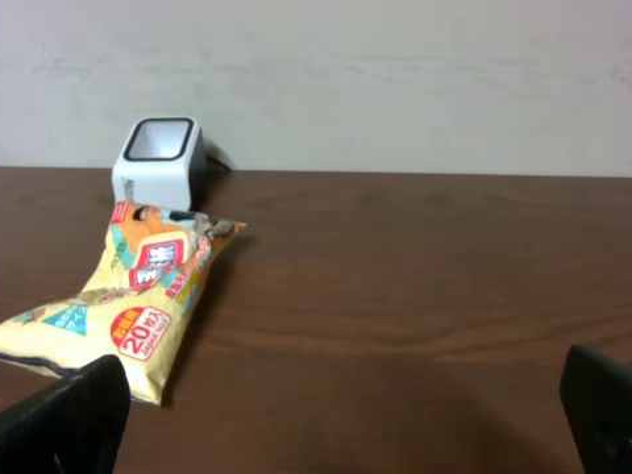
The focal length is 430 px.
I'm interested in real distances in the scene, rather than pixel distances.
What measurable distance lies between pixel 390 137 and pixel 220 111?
23.5cm

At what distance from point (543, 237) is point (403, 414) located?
27.7 cm

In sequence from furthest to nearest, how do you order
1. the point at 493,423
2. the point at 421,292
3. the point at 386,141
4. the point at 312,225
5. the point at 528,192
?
the point at 386,141 → the point at 528,192 → the point at 312,225 → the point at 421,292 → the point at 493,423

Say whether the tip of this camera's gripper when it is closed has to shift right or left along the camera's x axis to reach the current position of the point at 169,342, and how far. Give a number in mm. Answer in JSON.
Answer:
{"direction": "left", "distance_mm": 105}

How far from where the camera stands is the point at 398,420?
0.27 meters

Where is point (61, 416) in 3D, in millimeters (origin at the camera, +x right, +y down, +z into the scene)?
(-43, 30, 74)

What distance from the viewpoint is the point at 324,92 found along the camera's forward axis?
56.0 cm

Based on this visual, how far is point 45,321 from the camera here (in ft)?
0.96

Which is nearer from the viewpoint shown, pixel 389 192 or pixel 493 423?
pixel 493 423

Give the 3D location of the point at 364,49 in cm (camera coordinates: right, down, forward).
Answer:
(6.1, -23.4, 52.8)

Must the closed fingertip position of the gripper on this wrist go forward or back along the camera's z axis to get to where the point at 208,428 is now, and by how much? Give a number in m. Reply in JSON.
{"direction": "forward", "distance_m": 0.178}

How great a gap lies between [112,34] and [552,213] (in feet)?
1.93

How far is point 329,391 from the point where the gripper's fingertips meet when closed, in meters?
0.21

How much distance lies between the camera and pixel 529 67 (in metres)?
0.52

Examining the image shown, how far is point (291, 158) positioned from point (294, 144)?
2.2 centimetres

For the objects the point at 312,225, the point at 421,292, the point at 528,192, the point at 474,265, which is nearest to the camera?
the point at 421,292

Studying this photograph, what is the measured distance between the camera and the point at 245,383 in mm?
301

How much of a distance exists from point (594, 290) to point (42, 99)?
716mm

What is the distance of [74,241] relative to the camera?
0.47 meters

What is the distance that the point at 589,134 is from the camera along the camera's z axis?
0.55 metres

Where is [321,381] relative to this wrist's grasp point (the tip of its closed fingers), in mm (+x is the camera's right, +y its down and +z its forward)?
(0, 67, 205)

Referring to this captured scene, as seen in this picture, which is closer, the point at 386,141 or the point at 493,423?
the point at 493,423

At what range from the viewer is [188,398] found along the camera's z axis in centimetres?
29.3

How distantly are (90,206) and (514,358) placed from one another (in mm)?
508

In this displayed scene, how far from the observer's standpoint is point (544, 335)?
0.33m

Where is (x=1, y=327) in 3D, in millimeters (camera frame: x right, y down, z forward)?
(-212, 61, 296)

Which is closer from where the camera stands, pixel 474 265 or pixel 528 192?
pixel 474 265
